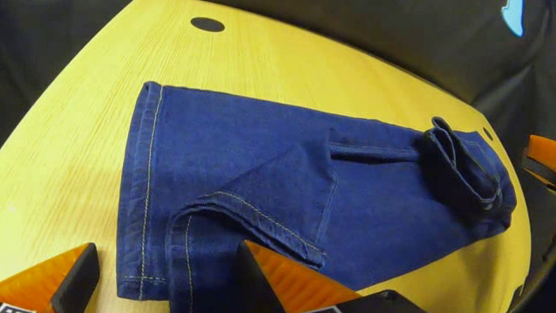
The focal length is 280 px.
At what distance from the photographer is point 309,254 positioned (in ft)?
0.576

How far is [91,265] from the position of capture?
10.7 cm

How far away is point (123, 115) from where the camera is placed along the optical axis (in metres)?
0.189

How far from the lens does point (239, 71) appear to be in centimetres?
30.2

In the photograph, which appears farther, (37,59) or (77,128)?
(37,59)

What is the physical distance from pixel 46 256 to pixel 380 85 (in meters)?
0.521

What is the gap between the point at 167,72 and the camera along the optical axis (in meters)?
0.248

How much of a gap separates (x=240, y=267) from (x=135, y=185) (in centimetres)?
8.6

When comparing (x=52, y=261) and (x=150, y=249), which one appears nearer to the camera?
(x=52, y=261)

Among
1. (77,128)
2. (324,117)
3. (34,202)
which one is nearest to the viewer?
(34,202)

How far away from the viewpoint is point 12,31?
0.290 m

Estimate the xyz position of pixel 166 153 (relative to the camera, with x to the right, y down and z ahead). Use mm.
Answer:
(-77, -2, 180)

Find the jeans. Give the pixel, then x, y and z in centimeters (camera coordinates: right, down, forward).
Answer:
(277,185), at (0.0, 2.3, 19.9)

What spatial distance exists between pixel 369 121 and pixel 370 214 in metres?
0.141

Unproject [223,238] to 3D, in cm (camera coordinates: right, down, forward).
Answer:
(-3.0, 5.6, 15.8)

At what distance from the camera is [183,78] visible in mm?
252

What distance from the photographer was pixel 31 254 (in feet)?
0.320

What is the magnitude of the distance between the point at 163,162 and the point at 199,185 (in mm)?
31
